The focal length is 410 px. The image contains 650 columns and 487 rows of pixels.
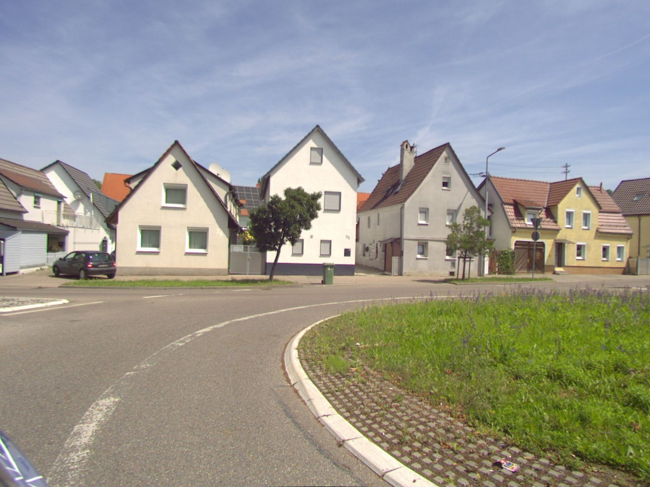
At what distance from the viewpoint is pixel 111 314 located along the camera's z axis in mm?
10089

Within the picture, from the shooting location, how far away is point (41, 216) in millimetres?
27356

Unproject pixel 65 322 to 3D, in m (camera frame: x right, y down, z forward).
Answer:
(-5.73, 1.70, 8.92)

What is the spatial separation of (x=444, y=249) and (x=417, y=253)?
6.39 feet

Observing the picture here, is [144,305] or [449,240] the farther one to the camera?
[449,240]

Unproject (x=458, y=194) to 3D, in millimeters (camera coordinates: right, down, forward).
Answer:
(9032, -3257, 27589)

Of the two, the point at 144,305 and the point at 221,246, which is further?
the point at 221,246

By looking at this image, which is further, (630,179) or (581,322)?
(630,179)

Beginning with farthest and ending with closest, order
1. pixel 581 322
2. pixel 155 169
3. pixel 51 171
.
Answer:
pixel 51 171 > pixel 155 169 > pixel 581 322

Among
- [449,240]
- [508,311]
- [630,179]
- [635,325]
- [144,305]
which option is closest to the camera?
[635,325]

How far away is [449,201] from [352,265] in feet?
26.5

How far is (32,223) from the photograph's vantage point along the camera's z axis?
2631 cm

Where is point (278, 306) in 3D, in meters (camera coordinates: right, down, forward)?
(-1.42, 1.84, 12.24)

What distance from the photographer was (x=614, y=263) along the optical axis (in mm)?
33538

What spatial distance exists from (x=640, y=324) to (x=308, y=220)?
1490cm

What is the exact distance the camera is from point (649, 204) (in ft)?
126

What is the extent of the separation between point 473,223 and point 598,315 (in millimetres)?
16233

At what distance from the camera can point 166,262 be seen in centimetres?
2325

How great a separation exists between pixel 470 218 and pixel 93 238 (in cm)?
2771

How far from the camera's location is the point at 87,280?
60.3 feet

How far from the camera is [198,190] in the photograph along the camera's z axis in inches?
928

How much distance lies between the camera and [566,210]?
32.0 metres

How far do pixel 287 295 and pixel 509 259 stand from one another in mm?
20642
